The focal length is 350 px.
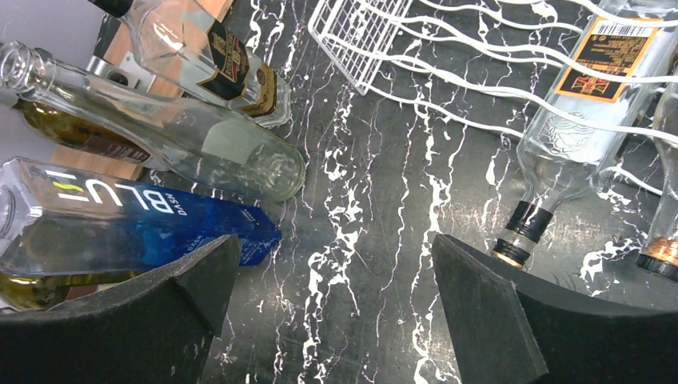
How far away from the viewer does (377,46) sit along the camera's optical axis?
1.355ft

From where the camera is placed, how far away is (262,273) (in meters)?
0.46

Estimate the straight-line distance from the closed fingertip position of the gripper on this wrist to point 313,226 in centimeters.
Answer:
29.3

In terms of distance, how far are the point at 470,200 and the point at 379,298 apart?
14.8cm

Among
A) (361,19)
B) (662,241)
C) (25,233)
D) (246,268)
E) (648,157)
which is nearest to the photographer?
(25,233)

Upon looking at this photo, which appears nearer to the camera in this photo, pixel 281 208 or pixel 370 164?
pixel 370 164

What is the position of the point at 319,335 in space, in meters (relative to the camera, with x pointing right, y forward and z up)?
(-0.024, 0.414, -0.167)

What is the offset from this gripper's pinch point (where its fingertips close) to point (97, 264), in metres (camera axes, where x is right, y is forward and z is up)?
(-0.174, 0.099, -0.031)

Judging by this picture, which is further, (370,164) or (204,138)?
(370,164)

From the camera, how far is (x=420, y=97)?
412 millimetres

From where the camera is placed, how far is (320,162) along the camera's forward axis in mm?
450

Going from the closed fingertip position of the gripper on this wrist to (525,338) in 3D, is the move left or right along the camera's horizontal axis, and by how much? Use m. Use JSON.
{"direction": "right", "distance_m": 0.043}

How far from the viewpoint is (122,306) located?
72 millimetres

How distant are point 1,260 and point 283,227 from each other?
0.28 metres

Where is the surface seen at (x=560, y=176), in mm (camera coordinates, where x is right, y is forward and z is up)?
(183, 284, 16)

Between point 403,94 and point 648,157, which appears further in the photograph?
point 403,94

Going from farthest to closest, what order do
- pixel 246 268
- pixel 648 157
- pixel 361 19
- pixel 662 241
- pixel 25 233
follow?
pixel 246 268 > pixel 361 19 > pixel 648 157 > pixel 662 241 > pixel 25 233

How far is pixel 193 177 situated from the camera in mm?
328

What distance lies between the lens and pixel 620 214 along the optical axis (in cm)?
32.1

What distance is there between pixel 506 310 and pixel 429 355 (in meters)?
0.32

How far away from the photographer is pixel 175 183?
541mm

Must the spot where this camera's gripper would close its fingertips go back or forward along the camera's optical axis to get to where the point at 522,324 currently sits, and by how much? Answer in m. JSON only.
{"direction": "back", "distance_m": 0.073}

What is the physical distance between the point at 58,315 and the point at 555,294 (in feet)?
0.33

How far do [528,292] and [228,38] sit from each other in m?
0.37

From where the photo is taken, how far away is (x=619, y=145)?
27.4 centimetres

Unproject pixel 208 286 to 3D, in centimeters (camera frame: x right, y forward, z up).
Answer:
(-4.4, 11.5, -3.0)

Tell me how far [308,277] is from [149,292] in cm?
35.7
